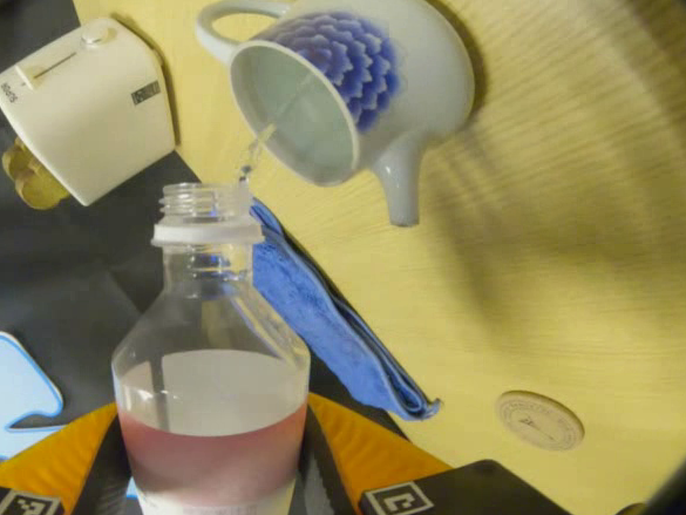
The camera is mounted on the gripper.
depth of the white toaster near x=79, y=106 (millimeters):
235
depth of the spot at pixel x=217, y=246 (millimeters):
100
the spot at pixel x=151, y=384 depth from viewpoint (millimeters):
87
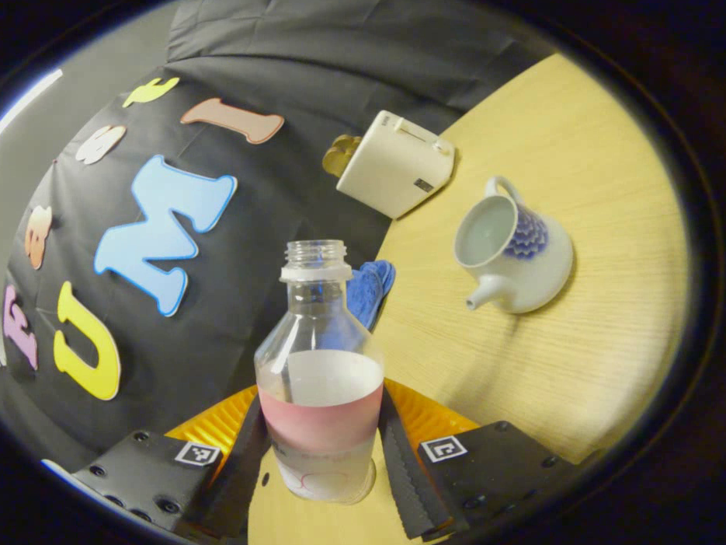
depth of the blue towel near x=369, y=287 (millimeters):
471
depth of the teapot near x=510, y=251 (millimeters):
134
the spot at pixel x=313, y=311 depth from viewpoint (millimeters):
103
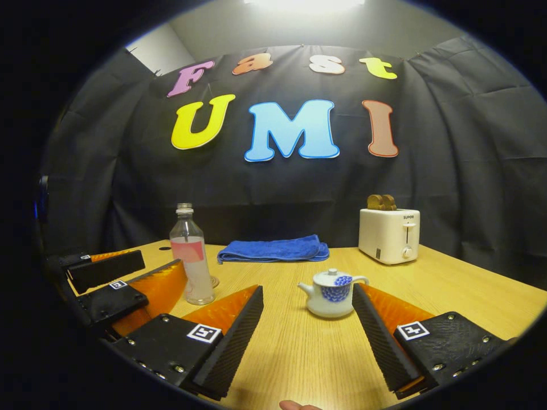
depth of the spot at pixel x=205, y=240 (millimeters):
727
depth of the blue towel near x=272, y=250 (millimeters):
548
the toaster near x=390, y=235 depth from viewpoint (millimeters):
386
